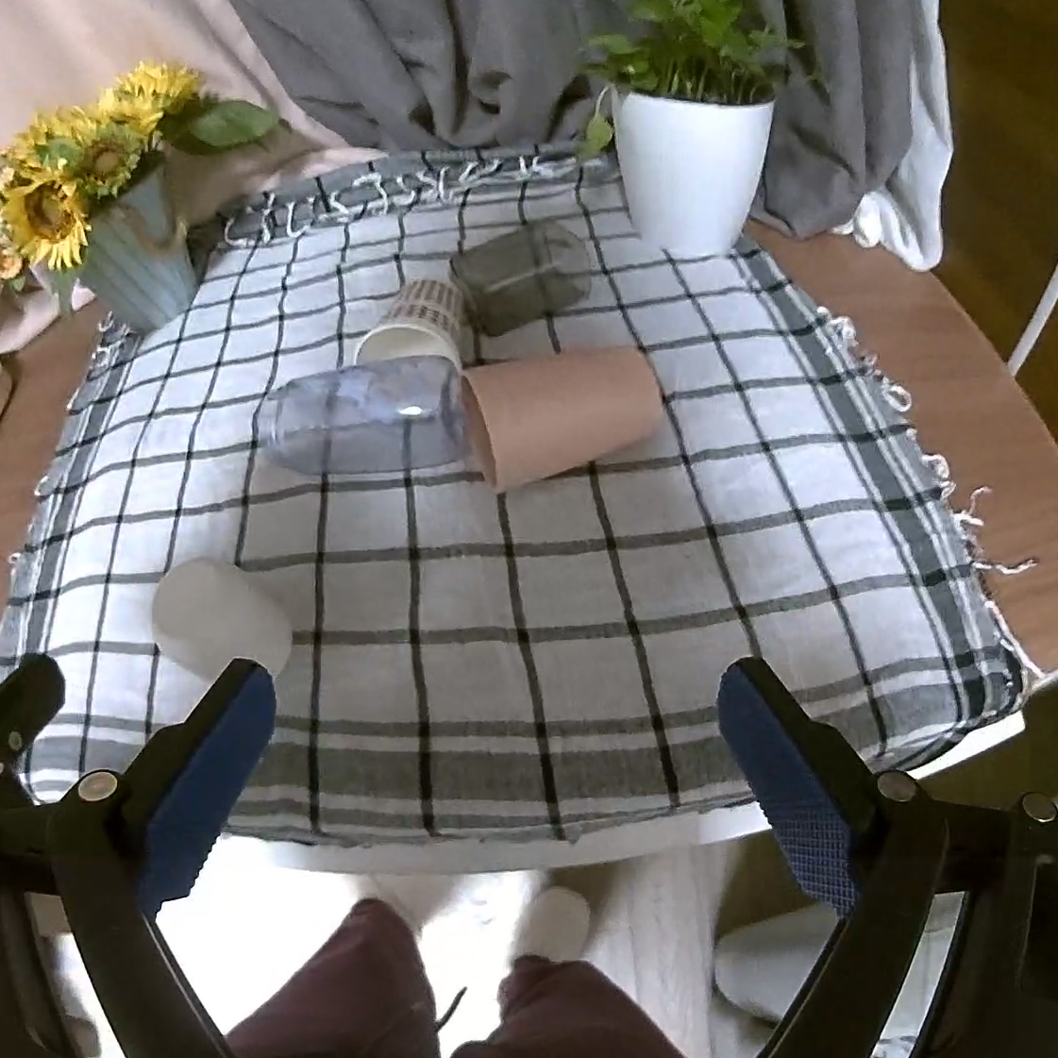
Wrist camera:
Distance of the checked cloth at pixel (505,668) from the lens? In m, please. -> 0.293 metres
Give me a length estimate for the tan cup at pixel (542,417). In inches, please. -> 4.6 inches
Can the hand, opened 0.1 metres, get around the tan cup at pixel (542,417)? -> yes
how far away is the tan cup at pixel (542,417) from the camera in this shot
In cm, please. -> 30.8 centimetres
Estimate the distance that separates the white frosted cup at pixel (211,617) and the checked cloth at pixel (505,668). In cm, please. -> 15.3 centimetres
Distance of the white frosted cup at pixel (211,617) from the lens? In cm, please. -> 26.3 centimetres
